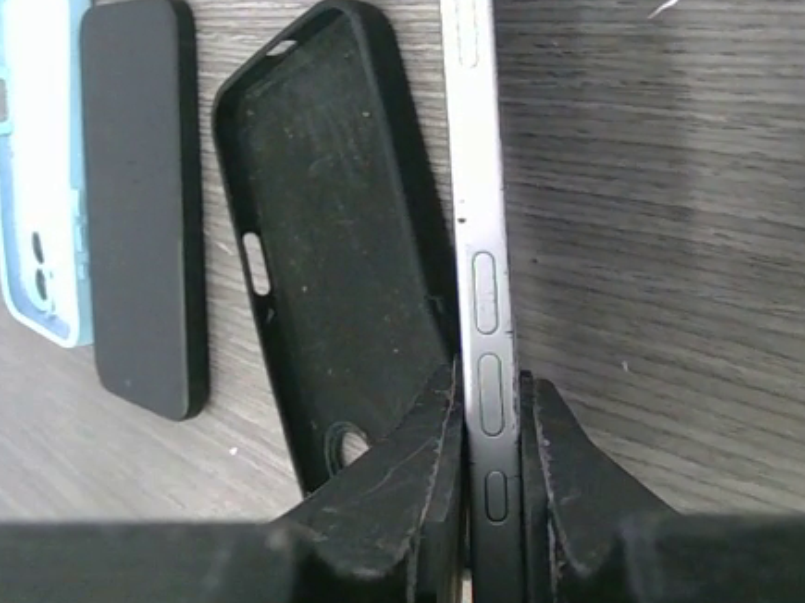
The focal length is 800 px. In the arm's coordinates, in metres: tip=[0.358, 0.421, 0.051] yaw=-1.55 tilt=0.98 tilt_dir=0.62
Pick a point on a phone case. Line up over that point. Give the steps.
Phone case: at (36, 0)
Going straight down, the gripper lands at: (601, 365)
Offset right in the image ~ -0.274 m
Offset up in the image ~ 0.119 m
Image right, in the arm's axes = (cos(yaw), sin(yaw)) = (cos(-1.55), sin(-1.55)) = (0.021, -1.000)
Image up, in the arm's axes = (-sin(yaw), cos(yaw)) = (1.000, 0.021)
Move = offset right * image right + offset up * image up = -0.274 * (0.021, -1.000) + 0.119 * (1.000, 0.021) = (0.113, 0.276) m
New position = tip + move = (0.358, 0.421) + (0.113, 0.276) = (0.471, 0.697) m
Length of the move = sqrt(0.113**2 + 0.276**2) = 0.298 m
Lined up already (within 0.02 m)? 0.298 >= 0.02, so no
